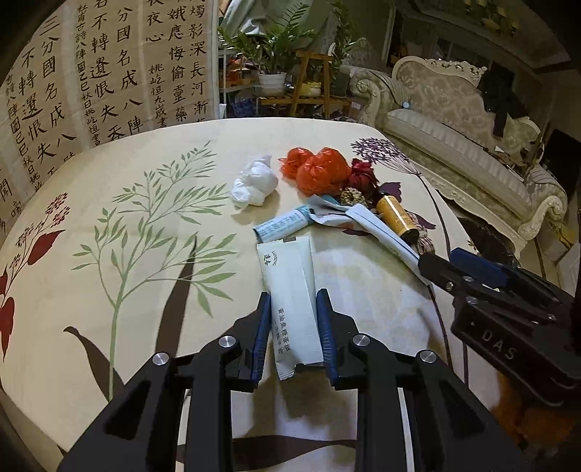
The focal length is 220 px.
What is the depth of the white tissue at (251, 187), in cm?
20.3
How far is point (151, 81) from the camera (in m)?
0.564
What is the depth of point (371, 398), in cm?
4.9
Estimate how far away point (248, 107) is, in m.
1.250
